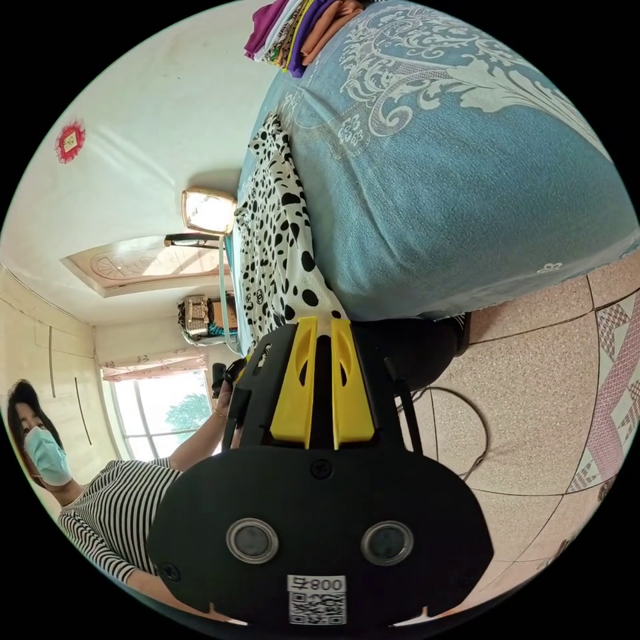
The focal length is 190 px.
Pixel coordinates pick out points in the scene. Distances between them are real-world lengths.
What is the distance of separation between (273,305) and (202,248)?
170.9 cm

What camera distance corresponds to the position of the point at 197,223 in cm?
100.3

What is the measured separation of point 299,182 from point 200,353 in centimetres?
326.8

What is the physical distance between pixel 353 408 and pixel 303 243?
16.5cm

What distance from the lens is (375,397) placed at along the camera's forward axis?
0.234ft

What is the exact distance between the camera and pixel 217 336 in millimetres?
2500

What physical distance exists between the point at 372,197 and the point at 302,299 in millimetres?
120

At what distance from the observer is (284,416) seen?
2.56 inches

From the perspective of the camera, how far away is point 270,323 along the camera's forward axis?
40.4 centimetres

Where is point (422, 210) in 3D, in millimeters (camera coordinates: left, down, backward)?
(-61, -68, -88)

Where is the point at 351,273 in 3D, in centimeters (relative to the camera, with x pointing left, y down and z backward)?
(-2.8, -4.6, -15.6)

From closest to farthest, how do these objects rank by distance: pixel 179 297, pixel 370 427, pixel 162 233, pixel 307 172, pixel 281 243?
pixel 370 427 < pixel 307 172 < pixel 281 243 < pixel 162 233 < pixel 179 297

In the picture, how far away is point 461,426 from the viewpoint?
0.507 meters

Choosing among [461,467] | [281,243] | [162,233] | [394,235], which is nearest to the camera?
[394,235]

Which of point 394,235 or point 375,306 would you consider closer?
point 394,235

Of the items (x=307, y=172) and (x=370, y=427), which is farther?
(x=307, y=172)

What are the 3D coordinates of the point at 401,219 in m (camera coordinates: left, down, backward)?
(-0.052, -0.067, -0.100)

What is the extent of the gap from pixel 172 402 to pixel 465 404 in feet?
12.622

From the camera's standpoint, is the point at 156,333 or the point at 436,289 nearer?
the point at 436,289

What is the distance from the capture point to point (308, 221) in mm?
198

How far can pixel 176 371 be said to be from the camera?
2490 millimetres

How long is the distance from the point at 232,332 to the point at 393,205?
2.779m

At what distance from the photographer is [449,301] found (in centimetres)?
15.9
